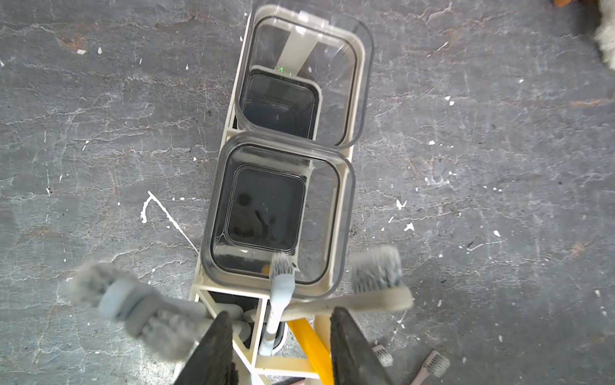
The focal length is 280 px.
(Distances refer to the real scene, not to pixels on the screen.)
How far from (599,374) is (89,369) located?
21.19 inches

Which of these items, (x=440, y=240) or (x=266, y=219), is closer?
(x=266, y=219)

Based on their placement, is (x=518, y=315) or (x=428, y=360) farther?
(x=518, y=315)

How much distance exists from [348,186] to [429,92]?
0.21m

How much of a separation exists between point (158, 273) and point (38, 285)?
0.289 ft

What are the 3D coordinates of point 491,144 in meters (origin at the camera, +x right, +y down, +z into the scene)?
(0.209, -0.053, 0.336)

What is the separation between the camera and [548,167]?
360 millimetres

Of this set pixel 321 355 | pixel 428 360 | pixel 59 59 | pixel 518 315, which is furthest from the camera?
pixel 518 315

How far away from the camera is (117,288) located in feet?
0.23

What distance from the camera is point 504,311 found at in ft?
1.10

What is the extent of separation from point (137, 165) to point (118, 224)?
0.05m

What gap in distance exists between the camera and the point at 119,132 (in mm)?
221

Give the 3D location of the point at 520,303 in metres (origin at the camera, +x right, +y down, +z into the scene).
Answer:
(0.235, 0.114, 0.341)

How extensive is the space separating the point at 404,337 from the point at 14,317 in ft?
1.11

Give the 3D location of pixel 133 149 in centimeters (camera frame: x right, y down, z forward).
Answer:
(-15.1, -3.5, 22.5)

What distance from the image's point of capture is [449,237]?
1.035 ft

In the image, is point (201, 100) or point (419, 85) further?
point (419, 85)

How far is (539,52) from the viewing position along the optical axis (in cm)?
36.3

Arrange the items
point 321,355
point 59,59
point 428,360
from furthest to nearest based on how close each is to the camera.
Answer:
point 428,360, point 59,59, point 321,355

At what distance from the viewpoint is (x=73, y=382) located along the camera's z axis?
211mm

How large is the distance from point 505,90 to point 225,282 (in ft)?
1.24

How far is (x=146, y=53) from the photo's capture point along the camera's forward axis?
228 millimetres

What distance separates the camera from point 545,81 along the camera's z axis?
364mm
